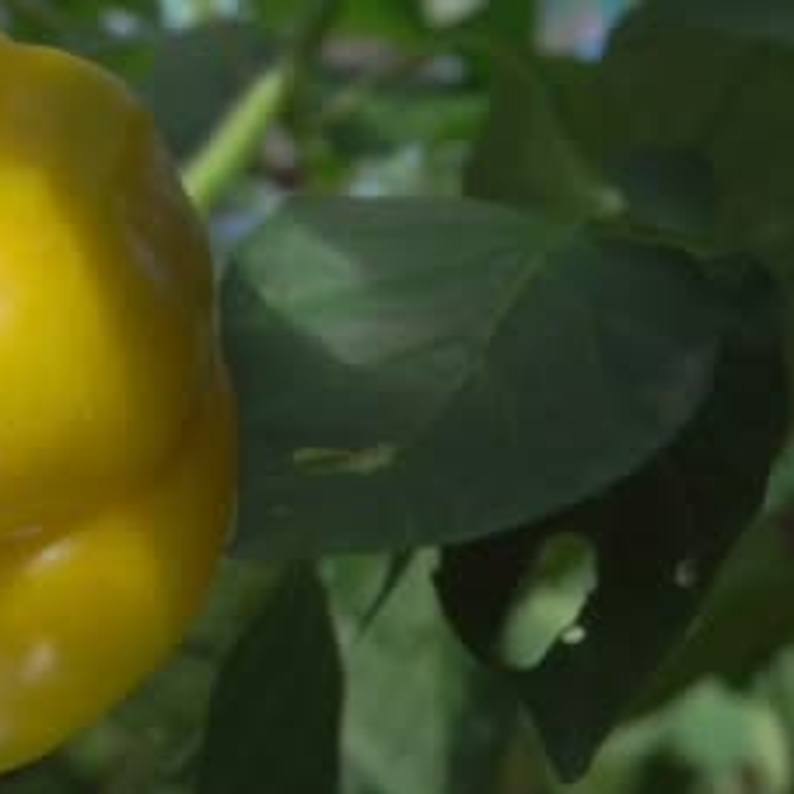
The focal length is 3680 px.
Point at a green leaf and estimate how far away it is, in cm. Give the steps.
Position in the image: (449, 369)
Edges: (243, 400), (729, 323)
Size in pixels = √((729 - 243)² + (400 - 323)²) = 492 px
Actual size ≈ 7.4 cm
Distance = focal length · actual size / size in pixels = 3680 · 7.4 / 492 = 55.3 cm
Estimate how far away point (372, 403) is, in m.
0.547
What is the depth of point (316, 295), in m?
0.566
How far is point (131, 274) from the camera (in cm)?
53.9
